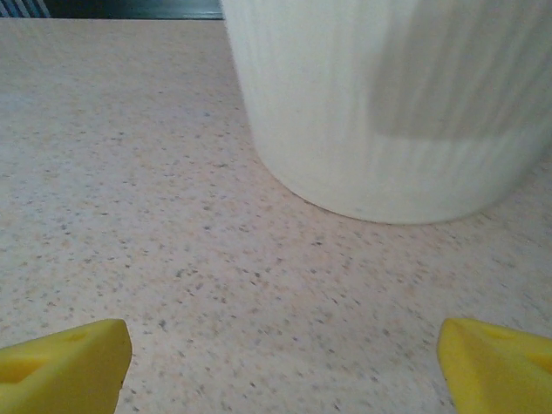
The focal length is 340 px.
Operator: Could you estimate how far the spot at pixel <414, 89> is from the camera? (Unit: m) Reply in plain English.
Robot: Roughly 0.143 metres.
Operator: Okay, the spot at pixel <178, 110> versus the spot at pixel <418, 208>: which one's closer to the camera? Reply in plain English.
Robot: Looks like the spot at pixel <418, 208>.
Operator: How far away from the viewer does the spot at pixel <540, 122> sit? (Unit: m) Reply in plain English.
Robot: That's 0.161 metres.
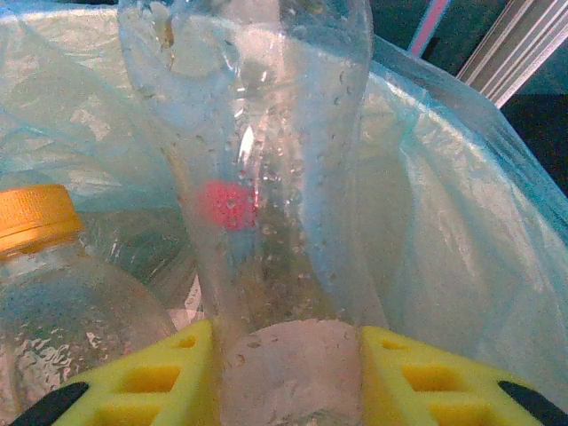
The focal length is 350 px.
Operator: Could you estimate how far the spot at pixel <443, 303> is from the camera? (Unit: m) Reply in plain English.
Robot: Roughly 0.127 metres.
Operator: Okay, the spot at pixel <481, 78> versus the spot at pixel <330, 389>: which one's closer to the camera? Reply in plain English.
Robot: Looks like the spot at pixel <330, 389>.
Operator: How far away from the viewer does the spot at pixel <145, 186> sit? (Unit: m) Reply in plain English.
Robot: That's 0.167 metres.
